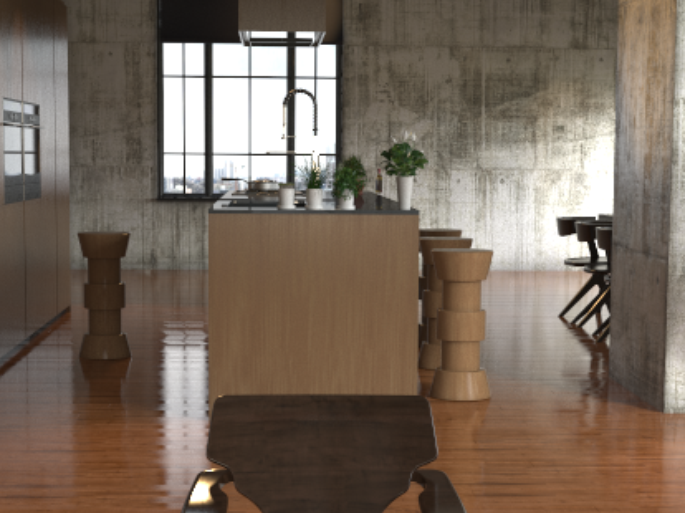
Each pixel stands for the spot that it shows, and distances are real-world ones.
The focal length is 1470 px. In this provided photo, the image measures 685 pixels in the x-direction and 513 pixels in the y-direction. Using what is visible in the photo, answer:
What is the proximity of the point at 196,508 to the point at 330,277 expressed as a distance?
442 centimetres

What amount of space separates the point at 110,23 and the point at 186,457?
13.0 meters

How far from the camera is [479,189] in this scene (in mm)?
20142

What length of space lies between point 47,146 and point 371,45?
7.68 metres

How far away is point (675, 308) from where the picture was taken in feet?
29.6

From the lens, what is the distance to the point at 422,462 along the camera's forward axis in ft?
15.4

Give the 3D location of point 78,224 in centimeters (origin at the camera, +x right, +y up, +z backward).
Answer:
(-357, 43, -1991)

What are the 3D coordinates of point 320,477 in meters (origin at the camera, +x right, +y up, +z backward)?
(-0.07, -0.71, -4.72)

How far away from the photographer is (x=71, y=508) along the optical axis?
6.54 meters

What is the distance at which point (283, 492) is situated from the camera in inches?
184

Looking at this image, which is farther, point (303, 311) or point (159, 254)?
point (159, 254)

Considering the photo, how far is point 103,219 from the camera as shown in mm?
19921

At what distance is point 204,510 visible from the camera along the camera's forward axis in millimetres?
4311

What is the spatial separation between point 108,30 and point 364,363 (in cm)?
1207

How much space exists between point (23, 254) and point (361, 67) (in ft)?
29.3

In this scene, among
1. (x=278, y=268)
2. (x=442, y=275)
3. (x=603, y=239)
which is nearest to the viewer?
(x=278, y=268)

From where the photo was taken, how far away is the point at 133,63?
19.8 meters

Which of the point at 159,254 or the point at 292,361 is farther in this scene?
the point at 159,254

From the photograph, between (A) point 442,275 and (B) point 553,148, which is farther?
(B) point 553,148

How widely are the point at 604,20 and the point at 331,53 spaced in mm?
3746

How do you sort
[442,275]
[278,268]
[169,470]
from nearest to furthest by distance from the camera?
[169,470] → [278,268] → [442,275]

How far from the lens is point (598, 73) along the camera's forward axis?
792 inches

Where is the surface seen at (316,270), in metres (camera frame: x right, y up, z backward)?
(-0.15, -0.08, -8.69)
